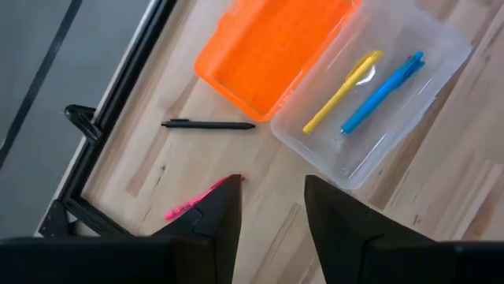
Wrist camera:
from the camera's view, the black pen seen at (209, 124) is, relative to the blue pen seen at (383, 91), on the left.
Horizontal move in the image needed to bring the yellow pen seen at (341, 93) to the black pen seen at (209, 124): left.
